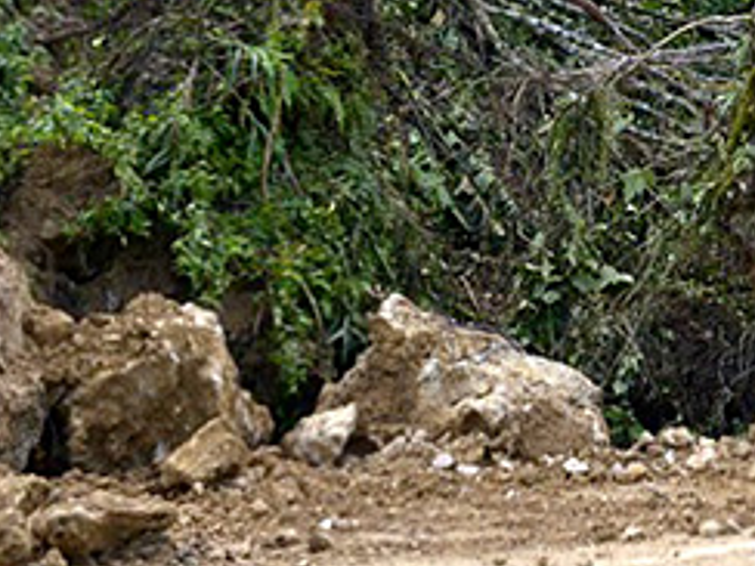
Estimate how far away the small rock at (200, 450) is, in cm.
610.5
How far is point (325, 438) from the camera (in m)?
6.56
